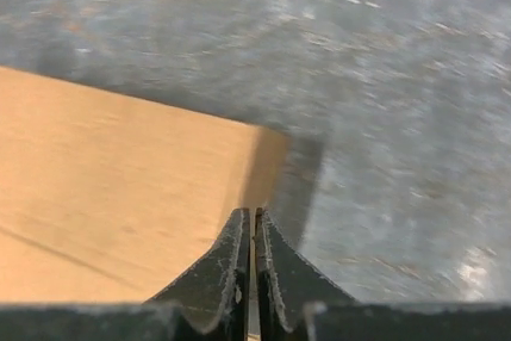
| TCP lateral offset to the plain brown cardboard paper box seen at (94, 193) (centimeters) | 8 to the left |
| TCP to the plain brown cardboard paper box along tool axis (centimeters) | 6 |
